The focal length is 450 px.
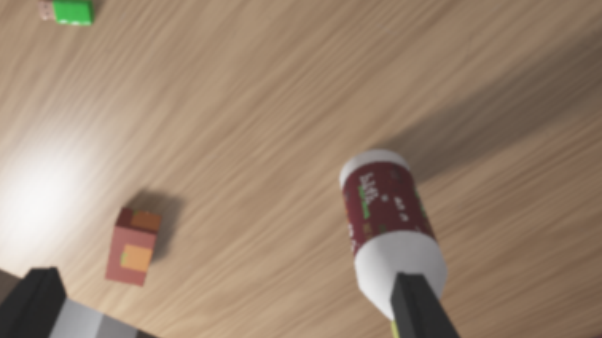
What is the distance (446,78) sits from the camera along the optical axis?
352 mm

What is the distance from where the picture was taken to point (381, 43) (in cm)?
32.9

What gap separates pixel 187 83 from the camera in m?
0.34

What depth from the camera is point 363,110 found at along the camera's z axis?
0.37 metres

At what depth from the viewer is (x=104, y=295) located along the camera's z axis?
517 mm

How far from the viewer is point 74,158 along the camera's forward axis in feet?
1.26

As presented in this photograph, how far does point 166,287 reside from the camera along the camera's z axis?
511 mm

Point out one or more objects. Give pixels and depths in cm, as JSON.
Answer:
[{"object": "bottle", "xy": [389, 227], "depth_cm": 32.9}, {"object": "plug", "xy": [67, 10], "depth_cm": 28.8}, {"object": "box", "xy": [132, 246], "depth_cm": 42.6}]
